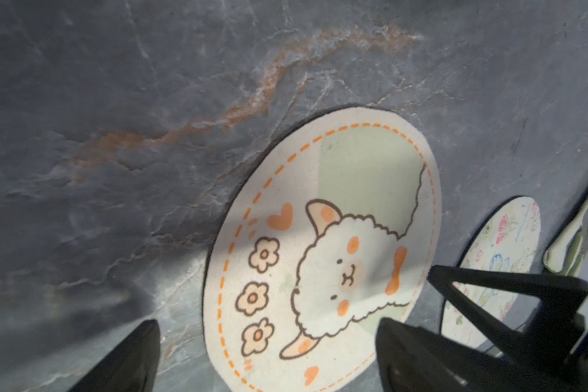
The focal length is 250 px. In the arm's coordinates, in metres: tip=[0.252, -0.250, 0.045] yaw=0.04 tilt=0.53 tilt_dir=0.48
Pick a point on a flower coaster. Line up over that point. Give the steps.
Flower coaster: at (503, 247)
Spot straight below the gripper: (231, 291)
Error right in the image ≈ 0.287 m
Error up in the image ≈ -0.040 m (measured parallel to the ground, though from here the point appears above the landing spot)
Image right, in the arm's axes = (cos(yaw), sin(yaw)) = (cos(0.04), sin(0.04)) = (0.999, 0.040)
Image up, in the arm's axes = (-sin(yaw), cos(yaw)) = (-0.040, 0.999)
Move = error right × image right + error up × image up = 0.287 × (0.999, 0.040) + (-0.040) × (-0.040, 0.999) = (0.288, -0.028) m
New position = tip + move = (0.252, -0.250) + (0.288, -0.028) = (0.540, -0.278) m
Length of the move = √(0.288² + (-0.028)²) = 0.289 m
Lined up before the move (within 0.02 m)? 0.289 ≥ 0.02, so no
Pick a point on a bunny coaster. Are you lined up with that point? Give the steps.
Bunny coaster: at (321, 258)
Spot straight below the gripper: (231, 291)
Error right in the image ≈ 0.053 m
Error up in the image ≈ 0.005 m
Image right, in the arm's axes = (cos(yaw), sin(yaw)) = (cos(0.04), sin(0.04)) = (0.999, 0.040)
Image up, in the arm's axes = (-sin(yaw), cos(yaw)) = (-0.040, 0.999)
Move = error right × image right + error up × image up = 0.053 × (0.999, 0.040) + 0.005 × (-0.040, 0.999) = (0.053, 0.007) m
New position = tip + move = (0.252, -0.250) + (0.053, 0.007) = (0.305, -0.243) m
Length of the move = √(0.053² + 0.007²) = 0.053 m
Lined up (within 0.02 m)? 0.053 ≥ 0.02, so no
